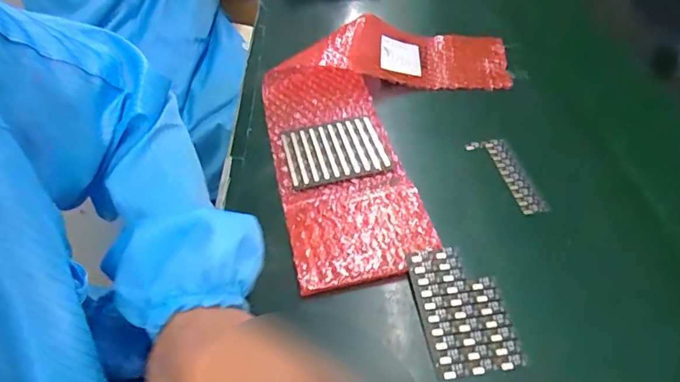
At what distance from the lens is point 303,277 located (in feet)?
1.19

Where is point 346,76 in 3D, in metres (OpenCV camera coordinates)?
(0.008, -0.137, 0.558)

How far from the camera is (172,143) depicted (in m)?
0.37

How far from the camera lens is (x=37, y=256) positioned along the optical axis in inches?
9.65

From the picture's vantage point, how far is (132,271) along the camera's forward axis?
29.0 cm

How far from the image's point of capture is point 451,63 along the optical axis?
0.57m

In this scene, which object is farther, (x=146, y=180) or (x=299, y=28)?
(x=299, y=28)

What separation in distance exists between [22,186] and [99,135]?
94mm

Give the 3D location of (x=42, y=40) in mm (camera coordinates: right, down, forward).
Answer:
(-190, -96, 298)

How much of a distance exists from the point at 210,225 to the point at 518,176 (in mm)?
283

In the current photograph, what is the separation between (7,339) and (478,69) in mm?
517

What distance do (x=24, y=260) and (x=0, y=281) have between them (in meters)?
0.02

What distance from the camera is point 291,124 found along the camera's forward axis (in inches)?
19.86

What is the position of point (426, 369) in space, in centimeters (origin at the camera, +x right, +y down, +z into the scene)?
(5.8, 12.1, 31.4)

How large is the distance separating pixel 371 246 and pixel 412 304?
57 millimetres

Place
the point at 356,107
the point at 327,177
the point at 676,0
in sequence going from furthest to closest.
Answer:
the point at 676,0 → the point at 356,107 → the point at 327,177

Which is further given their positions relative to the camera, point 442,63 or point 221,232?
point 442,63

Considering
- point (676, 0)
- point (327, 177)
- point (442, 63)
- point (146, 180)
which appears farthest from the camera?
point (676, 0)

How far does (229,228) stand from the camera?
1.035 feet

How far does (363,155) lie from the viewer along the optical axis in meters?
0.46

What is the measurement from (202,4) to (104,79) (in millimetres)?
564

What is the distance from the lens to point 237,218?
0.32 metres

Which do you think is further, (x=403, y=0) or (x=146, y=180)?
(x=403, y=0)
